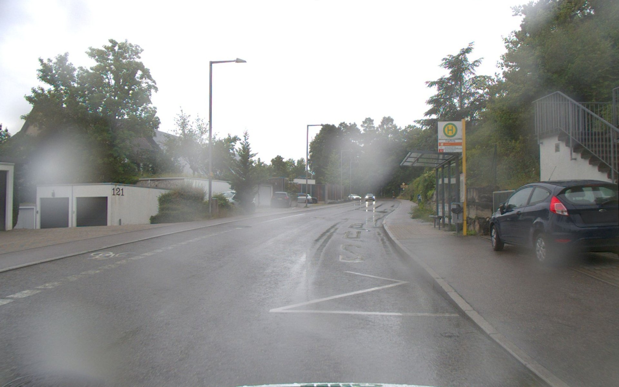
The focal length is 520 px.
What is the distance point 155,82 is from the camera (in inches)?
1475

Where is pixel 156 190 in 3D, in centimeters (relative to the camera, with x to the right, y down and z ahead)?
(-997, 1, 3287)

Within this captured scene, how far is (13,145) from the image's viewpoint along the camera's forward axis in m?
38.6

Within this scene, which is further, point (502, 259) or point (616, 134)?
point (616, 134)

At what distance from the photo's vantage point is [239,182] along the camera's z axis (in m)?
34.0

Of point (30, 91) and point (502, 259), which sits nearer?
point (502, 259)

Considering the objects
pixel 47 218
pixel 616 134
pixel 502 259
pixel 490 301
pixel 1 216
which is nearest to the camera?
pixel 490 301

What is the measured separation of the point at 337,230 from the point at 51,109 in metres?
27.0

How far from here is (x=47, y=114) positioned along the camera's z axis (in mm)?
36773

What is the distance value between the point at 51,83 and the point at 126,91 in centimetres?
489

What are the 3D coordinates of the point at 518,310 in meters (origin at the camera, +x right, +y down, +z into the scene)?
(2.54, 1.42, 6.48)

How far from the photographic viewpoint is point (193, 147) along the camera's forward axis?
148 feet

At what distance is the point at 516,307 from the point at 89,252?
31.9 ft

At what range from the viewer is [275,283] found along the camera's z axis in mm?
8758

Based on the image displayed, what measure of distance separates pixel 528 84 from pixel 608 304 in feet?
37.9

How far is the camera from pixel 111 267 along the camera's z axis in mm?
10159

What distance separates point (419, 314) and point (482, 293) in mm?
1203

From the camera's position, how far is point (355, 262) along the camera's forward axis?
1154 cm

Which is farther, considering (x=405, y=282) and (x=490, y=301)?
(x=405, y=282)

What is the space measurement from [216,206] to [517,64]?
56.8 feet

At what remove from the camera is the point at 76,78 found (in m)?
38.8

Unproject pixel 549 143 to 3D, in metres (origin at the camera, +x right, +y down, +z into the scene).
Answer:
(6.02, -1.15, 13.33)

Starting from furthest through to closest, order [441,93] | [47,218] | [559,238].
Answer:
[441,93] → [47,218] → [559,238]
